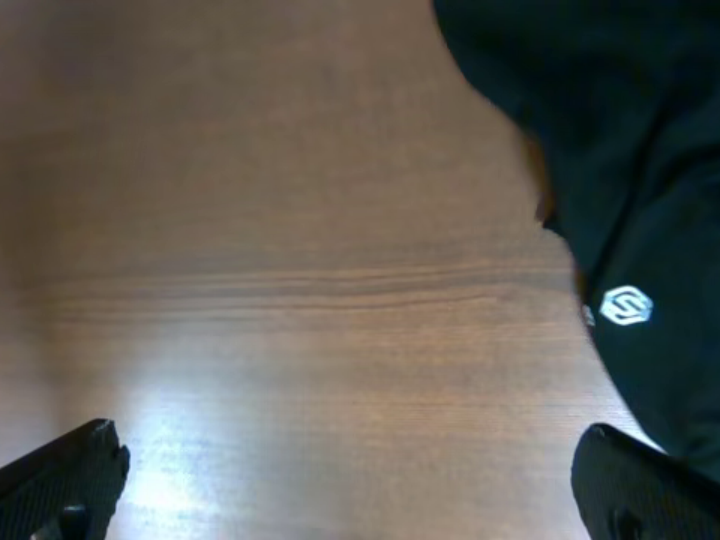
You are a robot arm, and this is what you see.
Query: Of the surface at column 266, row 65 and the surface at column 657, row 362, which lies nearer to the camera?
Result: The surface at column 657, row 362
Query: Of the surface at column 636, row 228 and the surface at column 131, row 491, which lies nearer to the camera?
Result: The surface at column 636, row 228
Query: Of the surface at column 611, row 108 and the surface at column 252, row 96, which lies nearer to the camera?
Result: The surface at column 611, row 108
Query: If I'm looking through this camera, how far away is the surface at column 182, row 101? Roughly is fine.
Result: Approximately 35cm
